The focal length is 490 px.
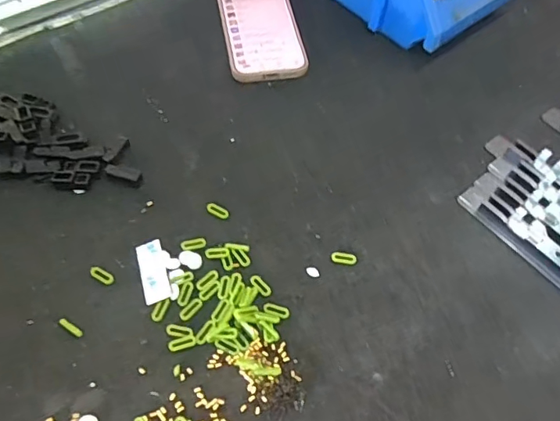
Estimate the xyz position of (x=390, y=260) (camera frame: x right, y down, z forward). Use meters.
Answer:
(0.088, 0.039, 0.390)

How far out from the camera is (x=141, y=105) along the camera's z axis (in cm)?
46.8

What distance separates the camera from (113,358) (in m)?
0.341

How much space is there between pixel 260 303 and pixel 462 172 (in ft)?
0.717

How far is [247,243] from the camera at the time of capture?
0.395 metres

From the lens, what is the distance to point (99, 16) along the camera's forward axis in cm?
53.7

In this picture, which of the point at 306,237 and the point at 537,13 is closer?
the point at 306,237

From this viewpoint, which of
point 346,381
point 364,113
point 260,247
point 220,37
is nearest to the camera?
point 346,381

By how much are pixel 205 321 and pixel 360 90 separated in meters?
0.275

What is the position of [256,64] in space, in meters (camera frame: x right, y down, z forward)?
(-0.024, -0.147, 0.493)

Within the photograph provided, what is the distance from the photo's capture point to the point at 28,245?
1.257 feet

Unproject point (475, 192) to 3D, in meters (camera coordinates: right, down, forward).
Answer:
(0.169, -0.016, 0.426)

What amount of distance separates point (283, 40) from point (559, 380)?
0.391 metres

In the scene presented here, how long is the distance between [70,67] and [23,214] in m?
0.175

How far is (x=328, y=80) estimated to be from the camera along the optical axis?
1.623ft

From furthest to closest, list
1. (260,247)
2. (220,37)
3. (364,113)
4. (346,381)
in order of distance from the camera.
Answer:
(220,37)
(364,113)
(260,247)
(346,381)

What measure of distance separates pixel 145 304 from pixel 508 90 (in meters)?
0.408

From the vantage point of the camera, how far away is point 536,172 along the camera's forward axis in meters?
0.421

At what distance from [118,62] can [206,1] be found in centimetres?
12.5

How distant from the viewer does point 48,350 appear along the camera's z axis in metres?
0.341

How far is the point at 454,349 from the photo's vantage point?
0.352 meters

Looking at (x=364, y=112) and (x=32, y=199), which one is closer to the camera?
(x=32, y=199)

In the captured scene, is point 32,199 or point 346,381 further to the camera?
point 32,199
